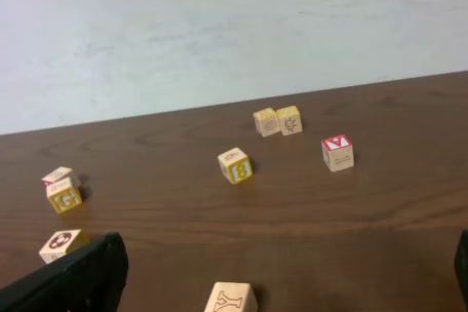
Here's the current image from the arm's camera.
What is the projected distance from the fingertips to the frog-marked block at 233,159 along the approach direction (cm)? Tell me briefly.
About 28.0 cm, forward only.

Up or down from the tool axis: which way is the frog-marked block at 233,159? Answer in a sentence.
It's down in the gripper's frame.

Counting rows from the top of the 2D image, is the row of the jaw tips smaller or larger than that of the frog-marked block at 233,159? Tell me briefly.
The row number is larger for the jaw tips.

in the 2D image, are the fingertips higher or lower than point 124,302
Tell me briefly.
In the 2D image, the fingertips appear higher than point 124,302.

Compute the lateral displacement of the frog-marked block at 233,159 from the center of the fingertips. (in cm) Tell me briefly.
6.3 cm left, roughly.

